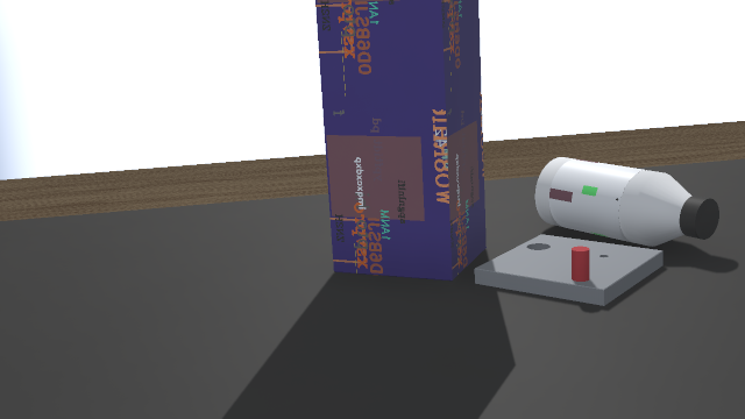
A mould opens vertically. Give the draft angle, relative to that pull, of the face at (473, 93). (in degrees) about 0 degrees
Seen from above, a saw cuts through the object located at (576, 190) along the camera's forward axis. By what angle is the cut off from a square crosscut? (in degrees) about 51 degrees
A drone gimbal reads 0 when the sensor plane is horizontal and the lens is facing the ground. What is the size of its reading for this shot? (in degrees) about 76 degrees
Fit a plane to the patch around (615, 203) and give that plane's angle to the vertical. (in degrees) about 16 degrees
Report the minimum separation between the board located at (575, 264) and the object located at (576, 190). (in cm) about 2.0cm
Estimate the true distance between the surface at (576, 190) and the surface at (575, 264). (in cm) about 13.7cm
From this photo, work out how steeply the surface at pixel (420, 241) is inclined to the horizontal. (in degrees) about 90 degrees
